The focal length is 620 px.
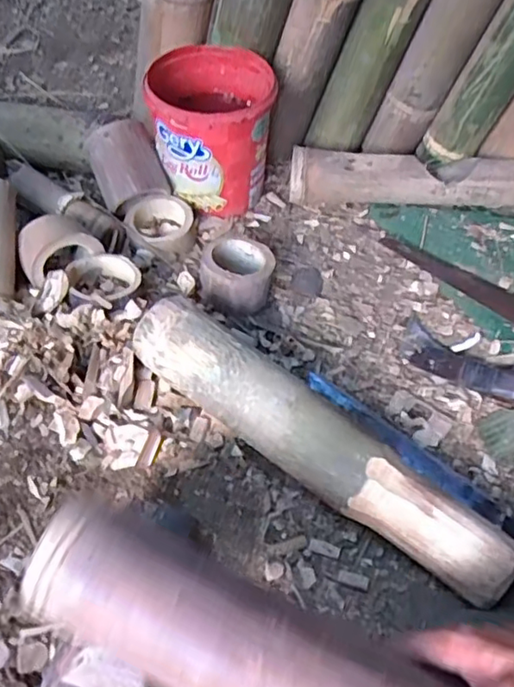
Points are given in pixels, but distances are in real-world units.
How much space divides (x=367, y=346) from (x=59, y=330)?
1.026ft

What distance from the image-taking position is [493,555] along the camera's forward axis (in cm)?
47.4

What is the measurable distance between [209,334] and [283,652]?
0.269 meters

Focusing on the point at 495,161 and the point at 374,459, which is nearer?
the point at 374,459

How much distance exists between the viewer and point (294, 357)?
24.94 inches

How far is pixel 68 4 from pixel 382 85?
61.9 centimetres

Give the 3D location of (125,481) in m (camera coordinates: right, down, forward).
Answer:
(-0.117, 0.122, 0.562)

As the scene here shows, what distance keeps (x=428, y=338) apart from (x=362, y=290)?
0.092m

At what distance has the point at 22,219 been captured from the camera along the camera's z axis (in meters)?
0.737

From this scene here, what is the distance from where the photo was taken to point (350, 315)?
0.683 meters

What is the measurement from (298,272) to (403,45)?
0.948 feet

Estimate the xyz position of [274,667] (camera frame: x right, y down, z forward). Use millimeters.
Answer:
(10, 182, 361)

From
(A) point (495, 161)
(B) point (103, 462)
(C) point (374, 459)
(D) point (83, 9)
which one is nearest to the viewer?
(C) point (374, 459)

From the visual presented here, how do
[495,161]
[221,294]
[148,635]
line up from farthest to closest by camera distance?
[495,161], [221,294], [148,635]

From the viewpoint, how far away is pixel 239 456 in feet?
1.868

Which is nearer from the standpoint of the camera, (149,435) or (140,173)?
(149,435)

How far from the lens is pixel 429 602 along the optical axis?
1.653ft

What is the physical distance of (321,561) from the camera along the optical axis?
52.6 centimetres

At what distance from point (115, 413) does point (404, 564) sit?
0.281 meters

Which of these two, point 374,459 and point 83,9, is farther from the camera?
point 83,9

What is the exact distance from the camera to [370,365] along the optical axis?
2.117 feet

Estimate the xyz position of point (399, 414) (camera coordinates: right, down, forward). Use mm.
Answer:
(138, 68, 610)

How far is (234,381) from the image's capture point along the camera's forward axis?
0.532 m
